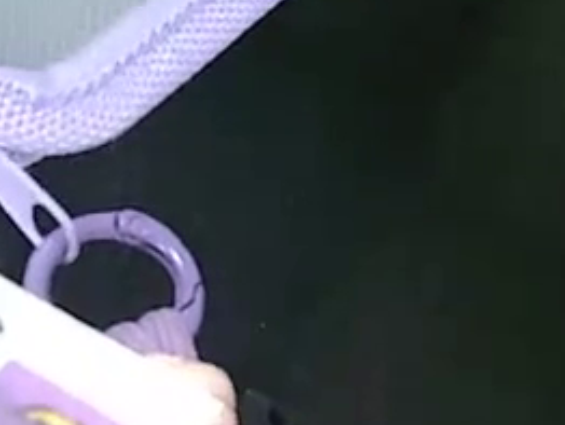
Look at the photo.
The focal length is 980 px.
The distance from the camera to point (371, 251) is 25 cm.
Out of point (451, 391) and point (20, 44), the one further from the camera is point (451, 391).
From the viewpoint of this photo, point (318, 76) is 25 cm away.
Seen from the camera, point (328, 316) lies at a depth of 25 cm.
